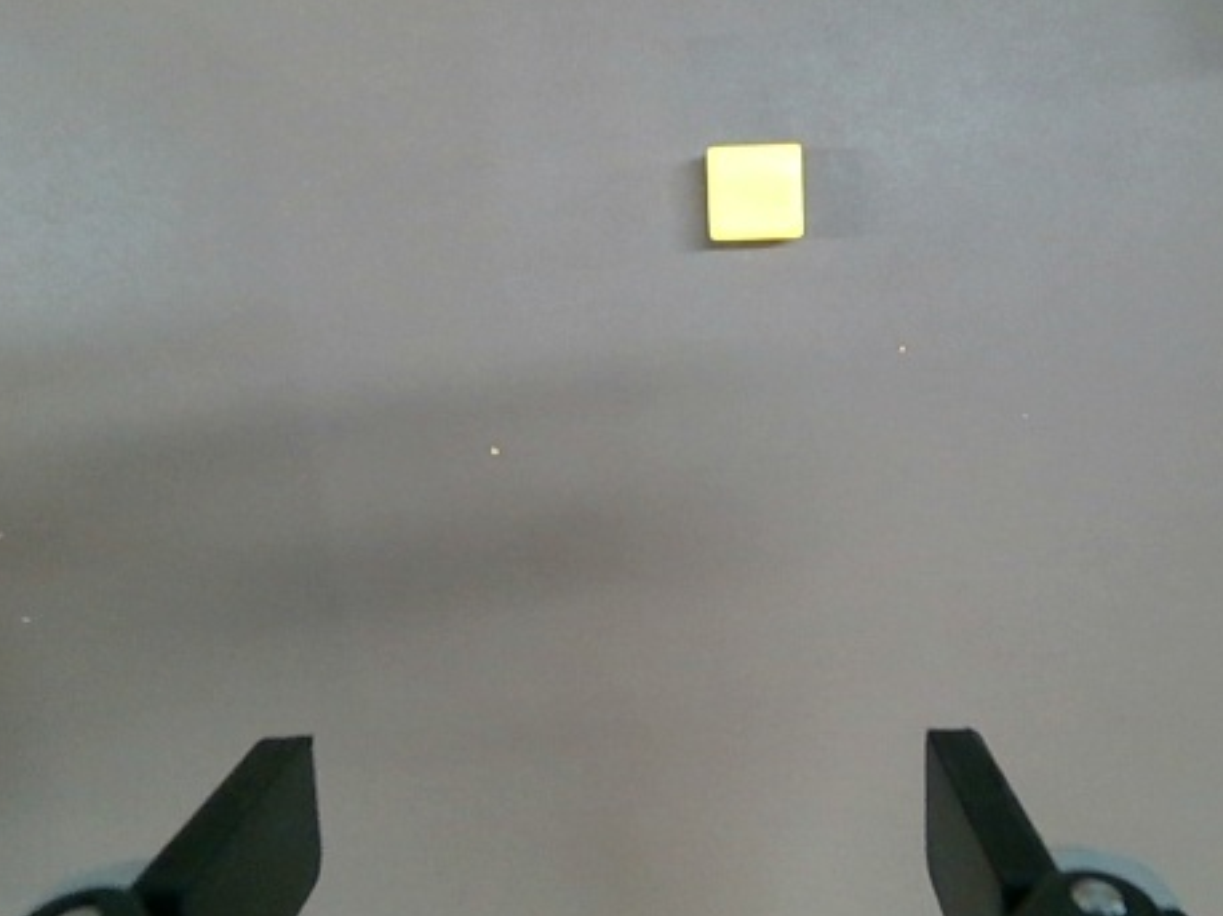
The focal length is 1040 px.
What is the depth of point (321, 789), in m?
0.648
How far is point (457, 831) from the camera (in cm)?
65.0
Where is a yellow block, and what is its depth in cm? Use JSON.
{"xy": [751, 177], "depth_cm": 54.5}
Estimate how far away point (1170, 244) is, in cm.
58.5
